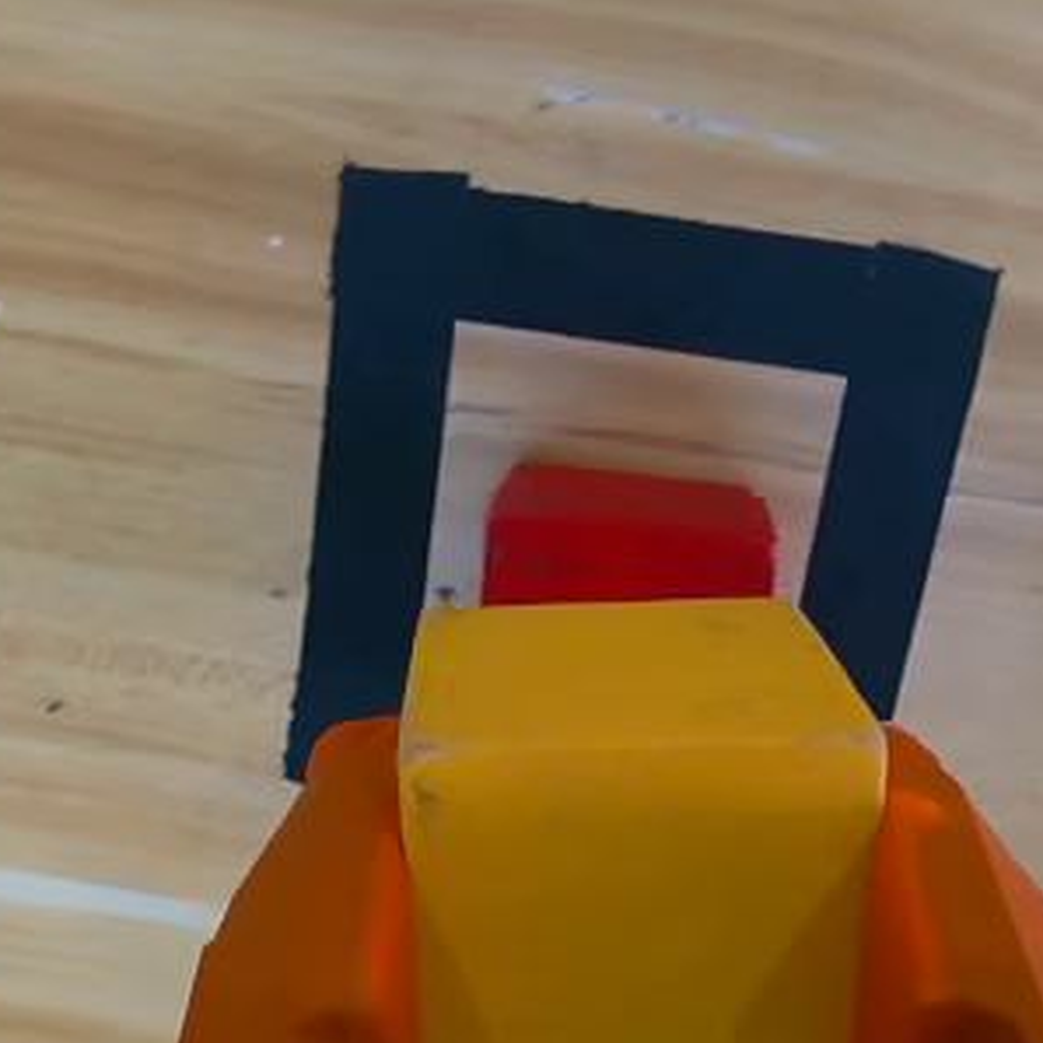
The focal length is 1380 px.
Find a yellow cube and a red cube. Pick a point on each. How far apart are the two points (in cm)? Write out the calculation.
Yellow cube: pixel (638, 841), depth ≈ 11.9 cm
Red cube: pixel (631, 537), depth ≈ 19.1 cm
Difference across the image ≈ 3.5 cm
Depth difference = 19.1 − 11.9 = 7.2 cm
Distance = √(difference across the image² + depth difference²) = √(3.5² + 7.2²) = 8.0 cm
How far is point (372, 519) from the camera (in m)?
0.228
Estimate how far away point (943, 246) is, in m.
0.210
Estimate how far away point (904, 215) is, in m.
0.209
